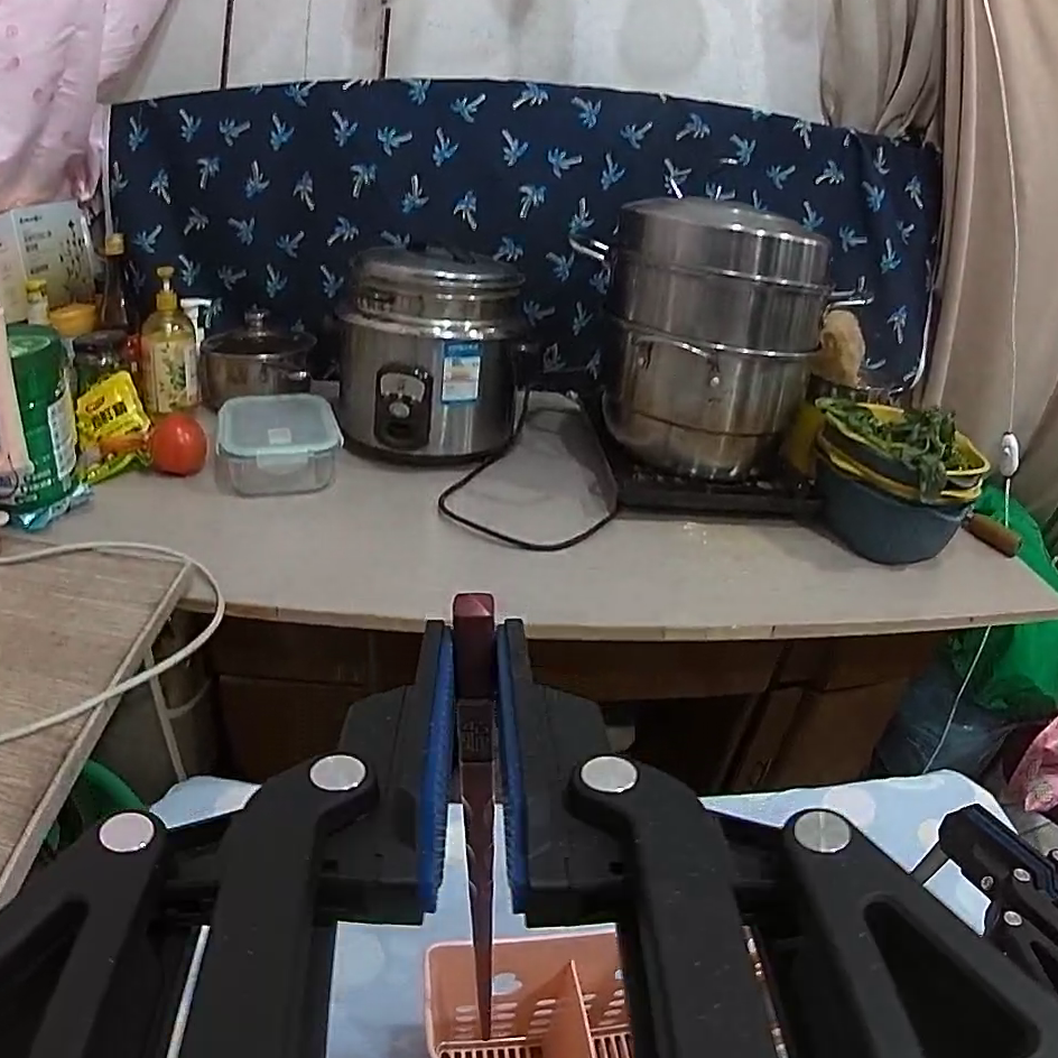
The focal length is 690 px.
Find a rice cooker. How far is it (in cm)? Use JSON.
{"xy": [428, 360], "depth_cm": 82.9}
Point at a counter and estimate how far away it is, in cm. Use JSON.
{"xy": [585, 560], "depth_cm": 71.6}
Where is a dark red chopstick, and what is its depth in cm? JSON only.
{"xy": [476, 740], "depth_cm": 11.8}
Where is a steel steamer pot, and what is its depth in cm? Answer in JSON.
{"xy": [706, 337], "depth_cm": 74.3}
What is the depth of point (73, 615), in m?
0.51
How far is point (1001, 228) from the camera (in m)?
0.85
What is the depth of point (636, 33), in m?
1.02
